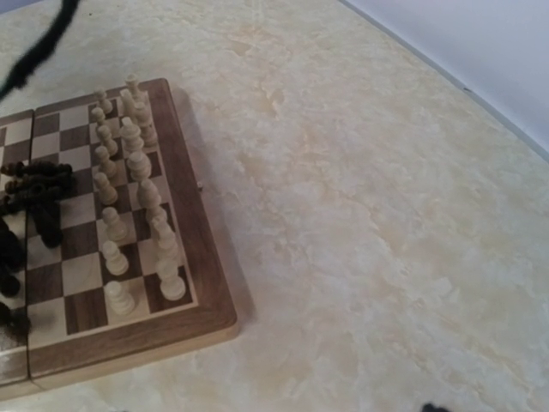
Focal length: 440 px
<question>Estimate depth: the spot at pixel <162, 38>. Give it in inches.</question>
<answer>Roughly 22in.</answer>
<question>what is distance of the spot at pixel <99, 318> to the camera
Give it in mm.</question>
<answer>Roughly 281mm.</answer>
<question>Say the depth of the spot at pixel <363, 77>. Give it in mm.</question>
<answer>Roughly 493mm.</answer>
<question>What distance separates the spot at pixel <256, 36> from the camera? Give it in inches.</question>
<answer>Roughly 22in.</answer>
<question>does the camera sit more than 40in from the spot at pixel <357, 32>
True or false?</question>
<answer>False.</answer>
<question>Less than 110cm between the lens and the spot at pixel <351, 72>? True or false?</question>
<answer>True.</answer>
